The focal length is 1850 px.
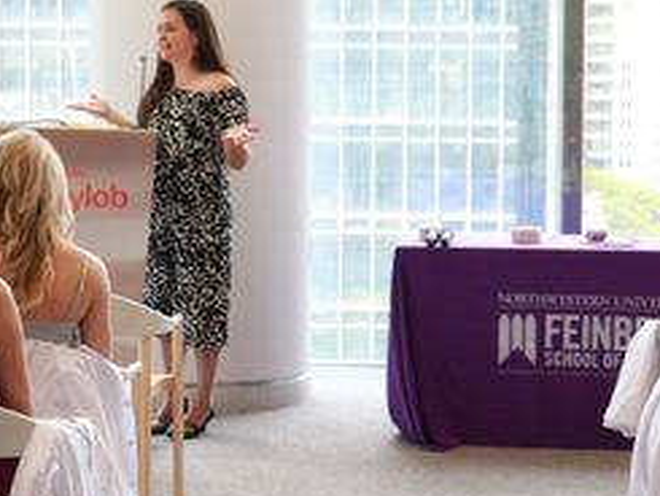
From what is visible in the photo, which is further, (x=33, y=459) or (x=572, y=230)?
(x=572, y=230)

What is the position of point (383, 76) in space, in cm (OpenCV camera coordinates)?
(25, -80, 863)

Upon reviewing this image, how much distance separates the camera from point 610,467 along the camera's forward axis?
7.02 metres

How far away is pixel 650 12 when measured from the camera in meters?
8.56

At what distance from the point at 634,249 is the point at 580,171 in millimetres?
1411

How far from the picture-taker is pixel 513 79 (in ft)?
28.2

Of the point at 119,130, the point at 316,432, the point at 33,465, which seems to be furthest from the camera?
the point at 316,432

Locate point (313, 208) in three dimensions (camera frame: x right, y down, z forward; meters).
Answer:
(-0.08, -0.18, 8.70)

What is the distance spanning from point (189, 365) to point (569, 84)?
87.5 inches

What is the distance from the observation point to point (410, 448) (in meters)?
7.20

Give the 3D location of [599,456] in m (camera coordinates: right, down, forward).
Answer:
(1.03, 0.79, 7.18)

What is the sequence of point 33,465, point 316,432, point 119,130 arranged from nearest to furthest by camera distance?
point 33,465, point 119,130, point 316,432

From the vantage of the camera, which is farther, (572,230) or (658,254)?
(572,230)

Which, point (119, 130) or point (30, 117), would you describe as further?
point (30, 117)

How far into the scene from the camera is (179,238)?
7.21 meters

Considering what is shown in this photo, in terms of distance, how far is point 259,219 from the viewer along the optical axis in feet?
25.4

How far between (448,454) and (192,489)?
3.62 ft

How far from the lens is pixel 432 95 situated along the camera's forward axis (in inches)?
340

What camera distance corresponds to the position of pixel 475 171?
865 centimetres

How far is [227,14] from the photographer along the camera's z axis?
7.53m

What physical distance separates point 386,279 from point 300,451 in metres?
1.78

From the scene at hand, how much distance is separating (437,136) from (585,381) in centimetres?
184

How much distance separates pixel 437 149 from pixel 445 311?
1.63 metres
